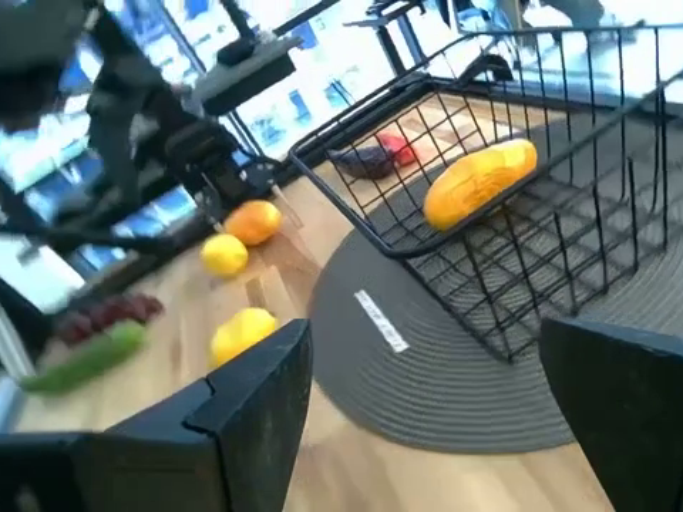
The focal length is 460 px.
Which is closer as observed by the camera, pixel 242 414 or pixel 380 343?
pixel 242 414

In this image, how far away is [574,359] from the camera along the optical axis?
0.086 m

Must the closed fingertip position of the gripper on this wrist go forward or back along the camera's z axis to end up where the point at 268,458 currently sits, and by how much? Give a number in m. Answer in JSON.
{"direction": "back", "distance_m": 0.032}

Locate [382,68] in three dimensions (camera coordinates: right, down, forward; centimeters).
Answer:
(35.3, -159.5, 390.5)

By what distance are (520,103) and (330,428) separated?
18.59 inches

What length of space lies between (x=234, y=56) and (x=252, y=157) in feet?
1.742

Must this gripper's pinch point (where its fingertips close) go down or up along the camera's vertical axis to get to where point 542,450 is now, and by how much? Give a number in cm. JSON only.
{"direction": "down", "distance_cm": 8.5}

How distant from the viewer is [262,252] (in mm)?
613

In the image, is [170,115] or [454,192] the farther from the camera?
[170,115]

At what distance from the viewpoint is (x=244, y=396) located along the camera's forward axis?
0.068 meters

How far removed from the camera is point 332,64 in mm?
3830

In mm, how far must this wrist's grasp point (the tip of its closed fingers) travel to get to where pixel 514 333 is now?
221

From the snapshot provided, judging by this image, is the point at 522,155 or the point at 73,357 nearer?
the point at 522,155

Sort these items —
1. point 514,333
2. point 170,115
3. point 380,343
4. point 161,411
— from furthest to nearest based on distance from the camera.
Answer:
point 170,115
point 380,343
point 514,333
point 161,411

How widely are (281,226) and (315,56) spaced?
3.500 meters

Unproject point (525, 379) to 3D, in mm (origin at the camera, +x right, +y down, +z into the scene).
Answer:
(114, 76, 273)

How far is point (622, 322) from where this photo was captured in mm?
266

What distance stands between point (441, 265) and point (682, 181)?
0.648 feet

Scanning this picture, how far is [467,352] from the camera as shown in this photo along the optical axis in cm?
31.2

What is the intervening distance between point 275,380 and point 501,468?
21.1 cm

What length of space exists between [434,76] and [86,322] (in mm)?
649

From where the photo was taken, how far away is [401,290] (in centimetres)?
40.1

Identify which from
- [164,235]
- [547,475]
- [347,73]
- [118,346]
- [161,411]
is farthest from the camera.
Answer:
[347,73]

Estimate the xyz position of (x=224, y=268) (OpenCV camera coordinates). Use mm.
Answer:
(-144, 15, 589)

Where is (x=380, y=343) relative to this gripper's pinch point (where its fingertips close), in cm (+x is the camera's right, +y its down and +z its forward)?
(1.1, 5.0, 25.6)

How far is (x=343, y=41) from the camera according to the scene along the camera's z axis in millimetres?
3763

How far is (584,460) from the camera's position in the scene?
0.222 meters
